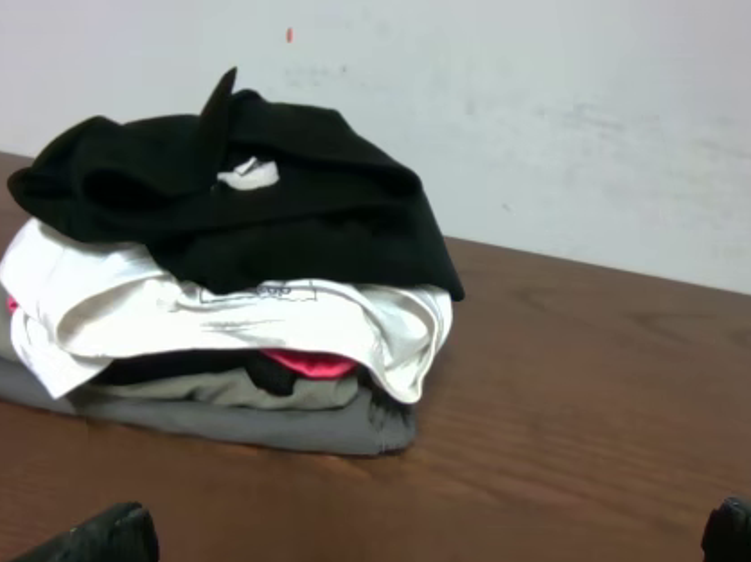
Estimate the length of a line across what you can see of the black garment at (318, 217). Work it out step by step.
Physical size ≈ 22.2 cm
Opposite edges: (78, 125), (454, 269)
Apparent size = √((454 - 78)² + (269 - 125)²) = 403 px
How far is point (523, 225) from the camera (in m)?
0.61
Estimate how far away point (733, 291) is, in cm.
62.3
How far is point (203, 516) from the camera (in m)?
0.29
